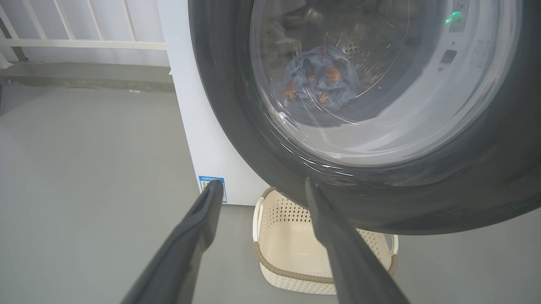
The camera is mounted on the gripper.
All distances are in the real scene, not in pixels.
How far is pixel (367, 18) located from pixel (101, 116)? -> 111.5 centimetres
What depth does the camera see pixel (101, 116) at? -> 93.3 centimetres
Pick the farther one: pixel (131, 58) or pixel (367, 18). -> pixel (131, 58)
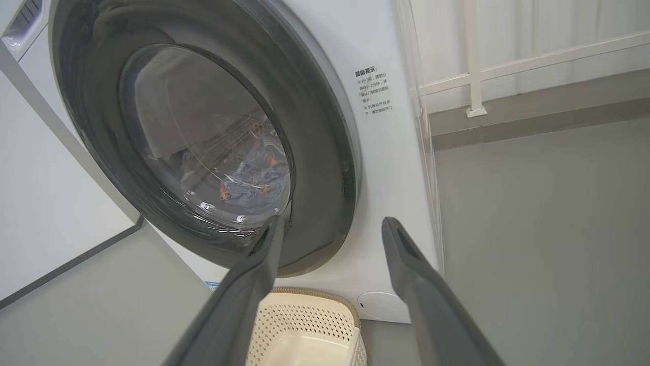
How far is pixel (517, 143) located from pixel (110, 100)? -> 109.4 centimetres
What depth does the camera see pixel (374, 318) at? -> 46.8 centimetres
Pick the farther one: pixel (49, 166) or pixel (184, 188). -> pixel (49, 166)
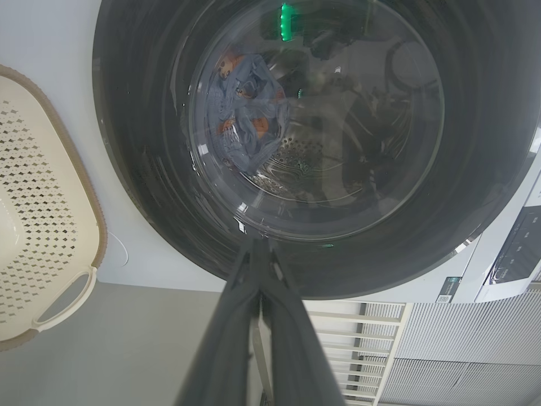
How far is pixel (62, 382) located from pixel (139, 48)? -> 56.3 centimetres
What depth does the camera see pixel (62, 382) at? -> 46.8 centimetres
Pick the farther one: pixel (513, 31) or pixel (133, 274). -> pixel (133, 274)
